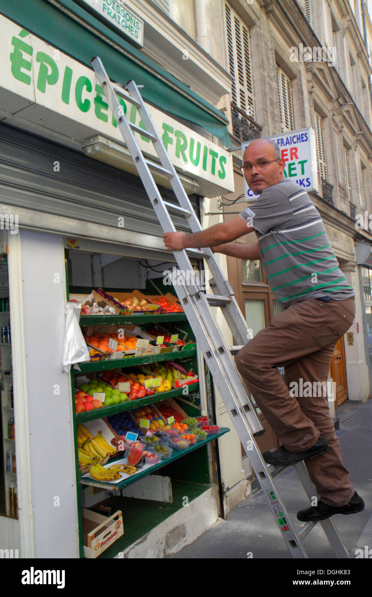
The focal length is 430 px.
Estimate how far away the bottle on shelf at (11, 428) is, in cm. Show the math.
Edge pixels: (10, 418), (11, 439)
Real size ≈ 16.4 cm
Size in pixels = sqrt((11 - 10)^2 + (439 - 418)^2) = 21 px
Distance from the camera = focal length * real size / size in pixels = 430 * 16.4 / 21 = 335.8 cm
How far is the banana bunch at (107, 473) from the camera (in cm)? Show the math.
Edge pixels: (89, 467), (120, 477)
Real size ≈ 26.5 cm
Size in pixels = sqrt((120 - 89)^2 + (477 - 467)^2) = 33 px
Distance from the camera = focal length * real size / size in pixels = 430 * 26.5 / 33 = 345.3 cm
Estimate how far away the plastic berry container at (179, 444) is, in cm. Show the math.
Edge pixels: (169, 442), (189, 445)
Real size ≈ 20.7 cm
Size in pixels = sqrt((189 - 169)^2 + (445 - 442)^2) = 20 px
Distance from the camera = focal length * real size / size in pixels = 430 * 20.7 / 20 = 445.1 cm
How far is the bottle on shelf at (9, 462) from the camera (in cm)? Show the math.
Edge pixels: (9, 452), (9, 472)
Real size ≈ 14.7 cm
Size in pixels = 472 - 452 = 20 px
Distance from the camera = focal length * real size / size in pixels = 430 * 14.7 / 20 = 316.1 cm
